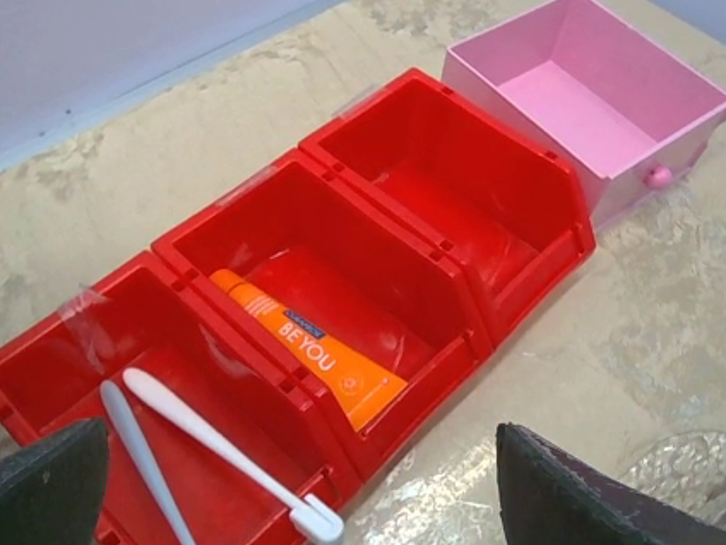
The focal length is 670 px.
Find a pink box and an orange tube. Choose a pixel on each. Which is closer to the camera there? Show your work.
Pink box: pixel (567, 74), depth ≈ 60.4 cm
Orange tube: pixel (362, 384), depth ≈ 38.6 cm
Compare the depths: 38.6 < 60.4
Closer: orange tube
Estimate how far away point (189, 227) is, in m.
0.401
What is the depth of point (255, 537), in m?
0.339
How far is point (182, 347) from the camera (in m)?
0.421
